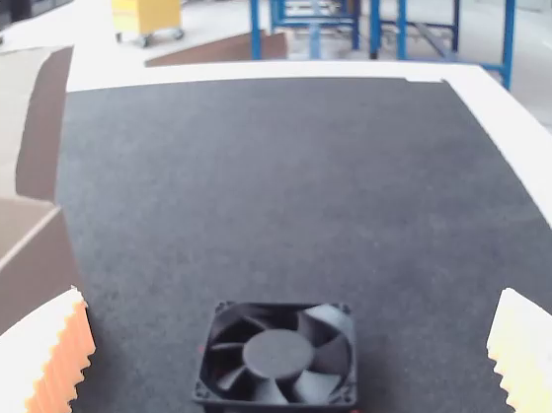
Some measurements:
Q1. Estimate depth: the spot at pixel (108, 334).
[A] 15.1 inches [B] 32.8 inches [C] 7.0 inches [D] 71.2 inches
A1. [A]

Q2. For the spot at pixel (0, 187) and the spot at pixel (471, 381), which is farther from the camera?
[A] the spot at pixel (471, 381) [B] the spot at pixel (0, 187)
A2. [B]

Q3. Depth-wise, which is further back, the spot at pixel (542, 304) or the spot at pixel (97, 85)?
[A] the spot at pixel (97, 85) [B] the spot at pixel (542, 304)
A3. [A]

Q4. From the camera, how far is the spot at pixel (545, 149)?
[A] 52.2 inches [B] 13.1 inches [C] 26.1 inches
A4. [C]

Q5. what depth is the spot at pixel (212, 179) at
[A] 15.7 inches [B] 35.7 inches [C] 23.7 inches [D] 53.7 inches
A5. [C]

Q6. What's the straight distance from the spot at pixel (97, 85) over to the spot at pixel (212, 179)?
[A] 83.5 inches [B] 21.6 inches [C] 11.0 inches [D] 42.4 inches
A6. [B]

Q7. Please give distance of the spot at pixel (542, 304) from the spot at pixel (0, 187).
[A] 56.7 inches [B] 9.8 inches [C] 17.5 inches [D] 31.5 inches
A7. [C]

